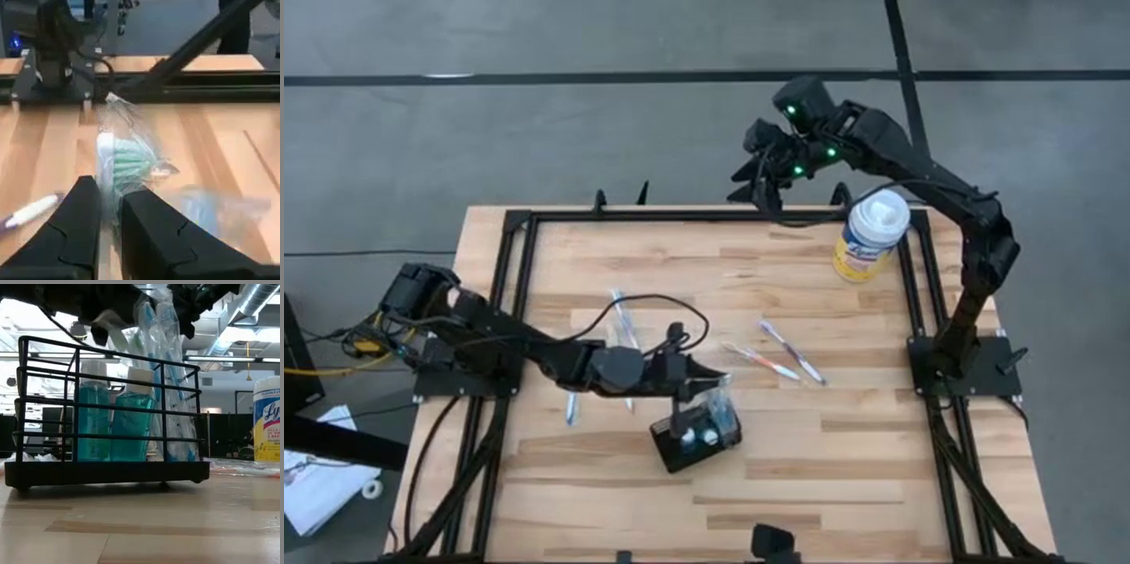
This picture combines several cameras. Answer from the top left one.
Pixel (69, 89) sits 20.9 in from the camera.
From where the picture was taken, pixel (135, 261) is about 3.1 in away.
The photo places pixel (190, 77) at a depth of 23.2 in.
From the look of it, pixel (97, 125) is 19.8 in from the camera.
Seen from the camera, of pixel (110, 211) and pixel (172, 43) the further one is pixel (172, 43).
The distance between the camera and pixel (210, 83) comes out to 23.5 in.
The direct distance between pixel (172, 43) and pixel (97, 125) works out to 102.0 in.
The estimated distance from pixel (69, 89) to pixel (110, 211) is 18.0 in.
